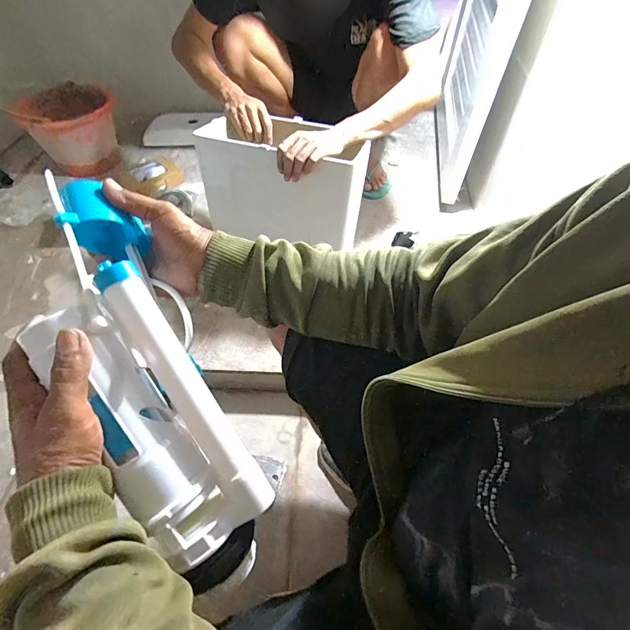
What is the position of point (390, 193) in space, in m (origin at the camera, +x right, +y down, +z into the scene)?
(0.240, -0.386, 1.127)

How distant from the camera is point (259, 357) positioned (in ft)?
2.520

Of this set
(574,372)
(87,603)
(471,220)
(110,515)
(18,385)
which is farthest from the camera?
(471,220)

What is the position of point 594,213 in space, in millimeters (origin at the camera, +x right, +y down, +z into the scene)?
(162, -59, 207)

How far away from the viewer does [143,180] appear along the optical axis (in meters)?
1.154

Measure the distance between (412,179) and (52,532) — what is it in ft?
4.141

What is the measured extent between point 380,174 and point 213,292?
3.076 feet

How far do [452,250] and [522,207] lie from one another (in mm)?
908

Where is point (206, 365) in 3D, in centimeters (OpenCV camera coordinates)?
(-23.4, 10.9, 76.4)

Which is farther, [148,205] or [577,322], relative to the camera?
[148,205]

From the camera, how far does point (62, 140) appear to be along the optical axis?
1110 millimetres

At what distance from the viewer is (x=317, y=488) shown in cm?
70.1

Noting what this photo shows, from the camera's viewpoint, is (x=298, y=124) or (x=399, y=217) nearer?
(x=298, y=124)

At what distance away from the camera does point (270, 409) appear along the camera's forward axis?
0.807 metres

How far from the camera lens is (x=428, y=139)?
4.435 ft

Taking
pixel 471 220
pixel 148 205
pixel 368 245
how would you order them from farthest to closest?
pixel 471 220
pixel 368 245
pixel 148 205

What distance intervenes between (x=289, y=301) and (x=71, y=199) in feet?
0.785

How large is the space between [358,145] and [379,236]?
357 mm

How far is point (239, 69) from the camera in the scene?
0.949 meters

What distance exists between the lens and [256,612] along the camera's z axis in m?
0.338

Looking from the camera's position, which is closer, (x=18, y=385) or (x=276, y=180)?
(x=18, y=385)

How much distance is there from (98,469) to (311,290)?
9.49 inches

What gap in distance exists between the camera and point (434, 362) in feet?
0.958
